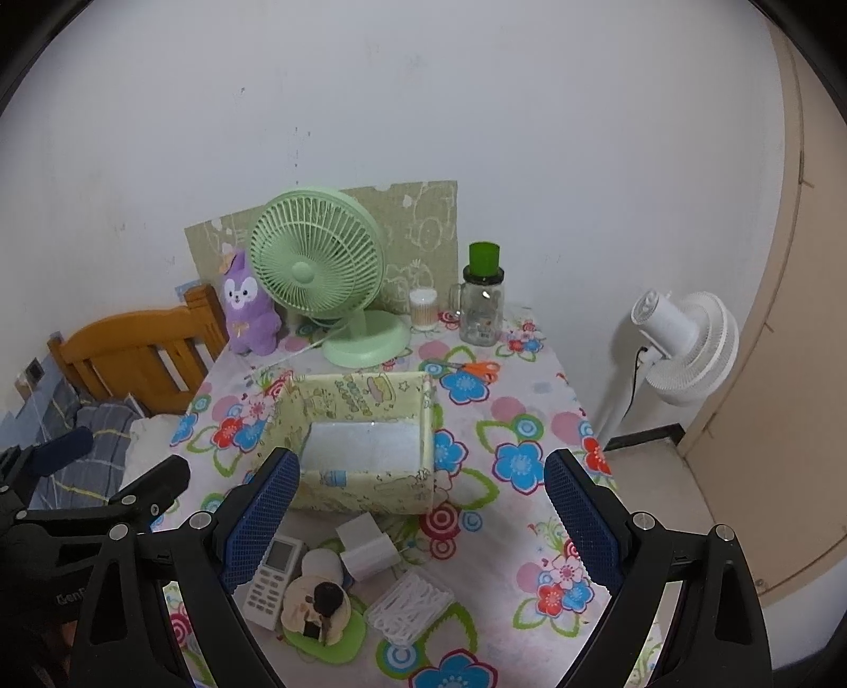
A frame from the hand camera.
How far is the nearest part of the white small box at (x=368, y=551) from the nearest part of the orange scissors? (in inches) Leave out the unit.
12
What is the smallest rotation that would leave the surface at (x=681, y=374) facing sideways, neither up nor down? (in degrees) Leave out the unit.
26
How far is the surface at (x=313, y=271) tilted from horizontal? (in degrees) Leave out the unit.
83
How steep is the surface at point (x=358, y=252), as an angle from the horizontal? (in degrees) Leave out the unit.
88
